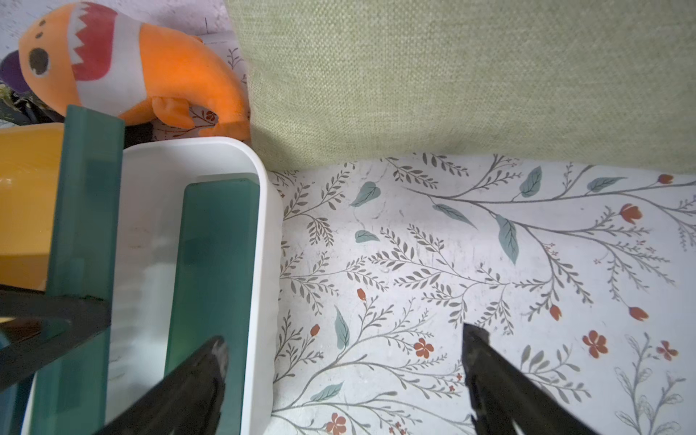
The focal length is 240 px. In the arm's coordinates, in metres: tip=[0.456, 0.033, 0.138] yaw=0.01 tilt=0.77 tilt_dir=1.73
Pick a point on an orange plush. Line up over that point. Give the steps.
Orange plush: pixel (112, 64)
Where the gripper would land: (365, 319)
Error right in the picture ≈ -0.227 m
Error up in the picture ≈ 0.207 m
Picture right, in the arm's axes = (cos(yaw), sin(yaw)) = (cos(0.01), sin(0.01)) = (1.000, 0.010)
Picture up, in the arm's axes = (-sin(yaw), cos(yaw)) = (-0.010, 1.000)
Move = error right × picture right + error up × picture up = -0.227 × (1.000, 0.010) + 0.207 × (-0.010, 1.000) = (-0.229, 0.205) m
Goal = tip + move = (0.456, 0.033) + (-0.229, 0.205) = (0.227, 0.238) m
Length of the move = √((-0.229)² + 0.205²) = 0.307 m
Lined up to begin with (within 0.02 m)? 0.307 ≥ 0.02, so no
